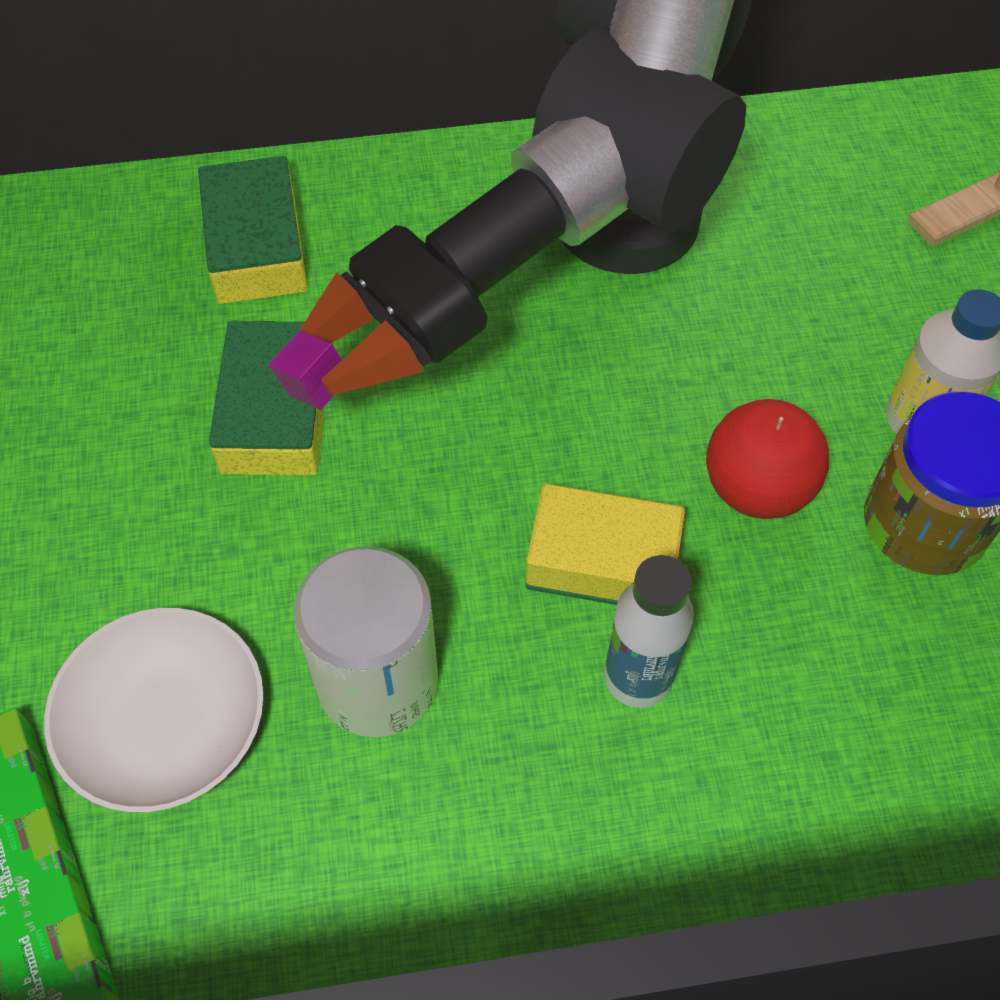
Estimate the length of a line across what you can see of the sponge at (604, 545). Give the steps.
True size ≈ 6.7 cm
Endpoints: (595, 600), (613, 495)
Size in pixels = √((613 - 595)² + (600 - 495)²) = 107 px
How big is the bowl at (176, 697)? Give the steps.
True size ≈ 12.5 cm
Endpoints: (52, 760), (254, 659)
Size in pixels = √((254 - 52)² + (760 - 659)²) = 226 px
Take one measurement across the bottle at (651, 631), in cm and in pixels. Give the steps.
True size ≈ 4.1 cm
Endpoints: (614, 621), (686, 641)
Size in pixels = √((686 - 614)² + (641 - 621)²) = 75 px
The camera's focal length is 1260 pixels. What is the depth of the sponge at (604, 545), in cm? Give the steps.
Distance from the camera = focal length · true size / size in pixels = 1260 · 6.7 / 107 = 78.9 cm
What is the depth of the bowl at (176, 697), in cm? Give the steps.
Distance from the camera = focal length · true size / size in pixels = 1260 · 12.5 / 226 = 69.7 cm
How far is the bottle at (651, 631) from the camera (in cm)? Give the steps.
Distance from the camera = focal length · true size / size in pixels = 1260 · 4.1 / 75 = 68.9 cm
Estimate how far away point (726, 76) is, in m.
1.466
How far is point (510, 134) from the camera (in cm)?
101.4
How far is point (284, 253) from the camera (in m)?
0.895
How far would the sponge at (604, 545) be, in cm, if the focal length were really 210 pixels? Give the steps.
Distance from the camera = focal length · true size / size in pixels = 210 · 6.7 / 107 = 13.1 cm
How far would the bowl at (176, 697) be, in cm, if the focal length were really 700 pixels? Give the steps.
Distance from the camera = focal length · true size / size in pixels = 700 · 12.5 / 226 = 38.7 cm
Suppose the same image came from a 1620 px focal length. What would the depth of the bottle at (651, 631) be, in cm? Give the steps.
Distance from the camera = focal length · true size / size in pixels = 1620 · 4.1 / 75 = 88.6 cm
